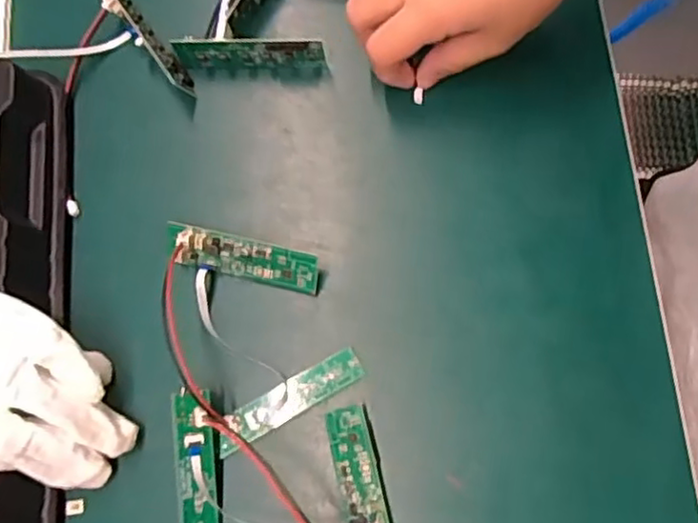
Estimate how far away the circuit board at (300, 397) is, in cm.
32.6
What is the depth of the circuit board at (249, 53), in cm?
36.2
